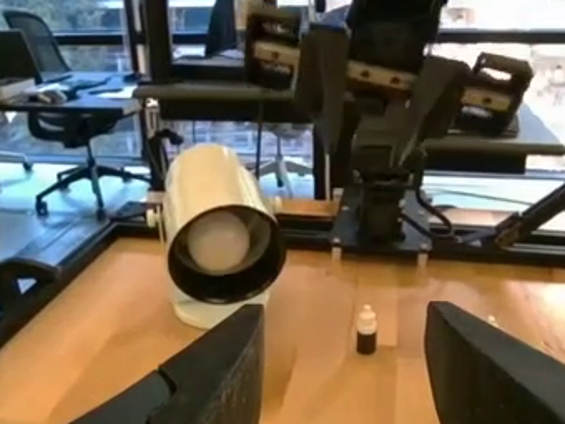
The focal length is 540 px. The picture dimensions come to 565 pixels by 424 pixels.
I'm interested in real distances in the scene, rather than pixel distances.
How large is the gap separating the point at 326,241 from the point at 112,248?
0.957 ft

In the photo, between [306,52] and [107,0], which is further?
[107,0]

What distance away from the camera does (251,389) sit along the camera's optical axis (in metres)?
0.09

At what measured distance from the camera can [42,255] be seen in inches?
100.96

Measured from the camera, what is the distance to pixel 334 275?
0.66 m

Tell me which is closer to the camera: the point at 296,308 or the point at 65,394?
the point at 65,394

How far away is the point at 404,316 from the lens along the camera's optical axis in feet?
1.88

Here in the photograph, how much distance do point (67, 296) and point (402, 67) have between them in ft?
1.51

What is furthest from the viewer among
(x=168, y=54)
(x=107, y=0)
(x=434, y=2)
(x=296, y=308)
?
(x=107, y=0)

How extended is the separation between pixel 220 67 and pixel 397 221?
1.839ft

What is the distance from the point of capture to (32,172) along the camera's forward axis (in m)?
3.86

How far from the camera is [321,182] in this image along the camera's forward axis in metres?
1.01

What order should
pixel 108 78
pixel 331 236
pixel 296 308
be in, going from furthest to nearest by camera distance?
pixel 108 78
pixel 331 236
pixel 296 308

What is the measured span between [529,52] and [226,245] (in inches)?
130.98

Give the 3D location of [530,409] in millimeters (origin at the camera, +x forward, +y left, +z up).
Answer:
(65, -31, -25)

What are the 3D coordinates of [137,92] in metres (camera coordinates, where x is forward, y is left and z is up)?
(1.056, 0.284, 0.233)

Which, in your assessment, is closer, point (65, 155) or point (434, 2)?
point (434, 2)

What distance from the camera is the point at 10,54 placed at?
227.3 centimetres

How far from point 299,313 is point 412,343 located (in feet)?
0.41

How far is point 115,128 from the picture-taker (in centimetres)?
347.2

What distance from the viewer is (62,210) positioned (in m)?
3.20

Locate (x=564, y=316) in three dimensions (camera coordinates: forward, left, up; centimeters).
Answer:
(56.8, -30.2, -11.2)

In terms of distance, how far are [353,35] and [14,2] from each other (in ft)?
12.68
